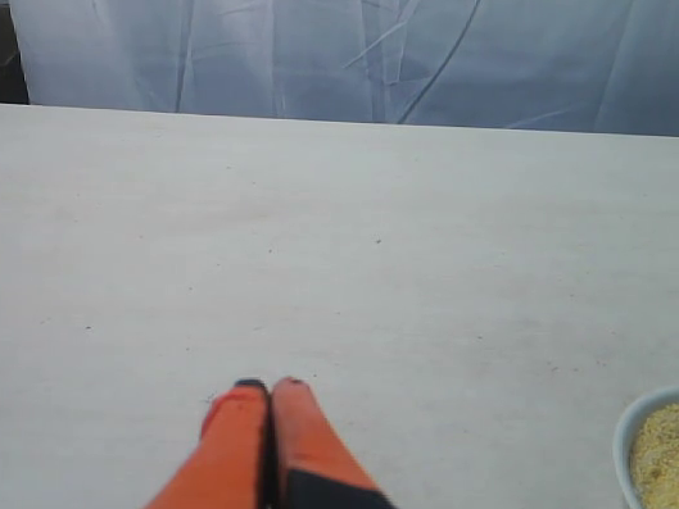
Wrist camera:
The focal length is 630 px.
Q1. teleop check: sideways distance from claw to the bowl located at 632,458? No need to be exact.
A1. 7 inches to the right

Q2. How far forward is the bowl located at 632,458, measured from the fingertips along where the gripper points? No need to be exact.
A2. Approx. 6 inches

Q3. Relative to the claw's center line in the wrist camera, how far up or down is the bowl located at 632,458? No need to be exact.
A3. 5 inches down

